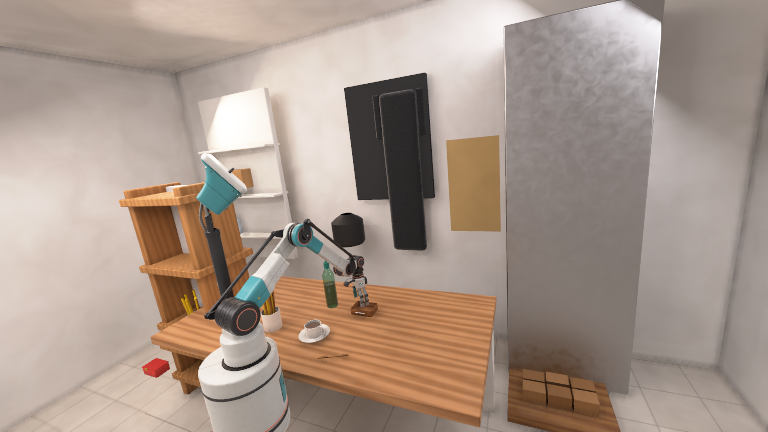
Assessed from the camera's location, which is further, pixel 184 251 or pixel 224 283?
pixel 184 251

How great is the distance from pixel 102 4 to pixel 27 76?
118.6 cm

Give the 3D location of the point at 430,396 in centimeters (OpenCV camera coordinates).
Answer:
(18.3, 70.9, 123.1)

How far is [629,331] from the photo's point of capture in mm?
1911

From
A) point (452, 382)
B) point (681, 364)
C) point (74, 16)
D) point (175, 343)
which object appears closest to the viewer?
point (452, 382)

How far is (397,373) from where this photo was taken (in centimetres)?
137.1

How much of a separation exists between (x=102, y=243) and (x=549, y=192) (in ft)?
11.914

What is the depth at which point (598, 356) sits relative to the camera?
2.018 m

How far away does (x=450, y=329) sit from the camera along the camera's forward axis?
1.640 m

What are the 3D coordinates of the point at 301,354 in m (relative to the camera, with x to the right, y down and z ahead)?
(-0.412, 0.692, 1.566)

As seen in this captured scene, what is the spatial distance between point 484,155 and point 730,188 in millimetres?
1439

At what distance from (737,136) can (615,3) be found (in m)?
1.106

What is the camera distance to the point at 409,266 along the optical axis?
2861 mm

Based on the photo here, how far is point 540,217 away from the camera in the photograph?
1941mm

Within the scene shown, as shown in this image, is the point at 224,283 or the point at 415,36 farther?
the point at 415,36

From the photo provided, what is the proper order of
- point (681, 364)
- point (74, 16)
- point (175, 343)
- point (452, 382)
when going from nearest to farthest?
point (452, 382)
point (175, 343)
point (74, 16)
point (681, 364)

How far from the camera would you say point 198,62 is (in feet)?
10.168

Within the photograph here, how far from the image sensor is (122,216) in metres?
2.925

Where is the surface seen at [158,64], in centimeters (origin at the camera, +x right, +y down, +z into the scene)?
(-218.0, -146.5, 303.0)

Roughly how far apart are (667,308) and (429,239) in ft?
5.628

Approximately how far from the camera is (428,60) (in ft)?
7.721

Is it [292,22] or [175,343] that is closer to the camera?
[175,343]

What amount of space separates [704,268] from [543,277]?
3.434 feet
